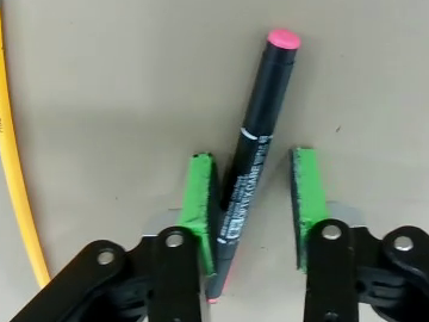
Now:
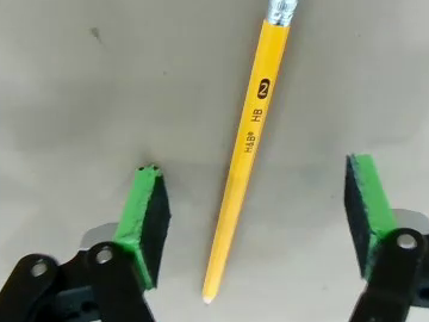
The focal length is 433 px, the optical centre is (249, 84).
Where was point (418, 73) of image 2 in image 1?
[155, 68]
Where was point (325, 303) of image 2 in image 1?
out of view
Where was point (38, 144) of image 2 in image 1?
out of view
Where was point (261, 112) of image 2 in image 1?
[2, 95]
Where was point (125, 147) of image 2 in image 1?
out of view
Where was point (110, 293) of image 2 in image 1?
on the gripper
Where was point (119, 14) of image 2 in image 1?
out of view
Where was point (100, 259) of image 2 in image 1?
on the gripper
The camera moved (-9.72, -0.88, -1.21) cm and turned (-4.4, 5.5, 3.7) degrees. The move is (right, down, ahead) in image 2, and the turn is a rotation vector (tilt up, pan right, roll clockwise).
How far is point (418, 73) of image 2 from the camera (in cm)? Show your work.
In image 1: (155, 68)
Lens distortion: too large to triangulate
Estimated depth ~ 13.6 cm
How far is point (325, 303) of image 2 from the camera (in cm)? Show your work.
In image 1: out of view, so can't triangulate
Estimated depth ~ 23.3 cm
